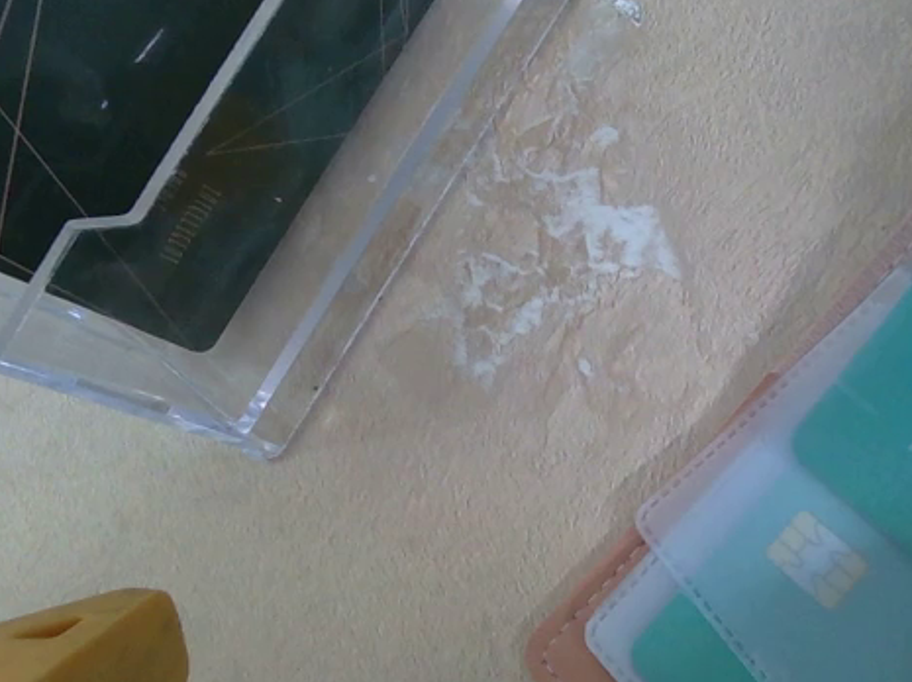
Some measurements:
Question: Rotate the picture 90 degrees clockwise: which edge, top or bottom, is the black card at pixel (x=163, y=85) now closer to?
Answer: top

Question: To group a napkin with the black card at pixel (x=163, y=85), which side of the photo, left or right, should it be placed on?
Answer: left

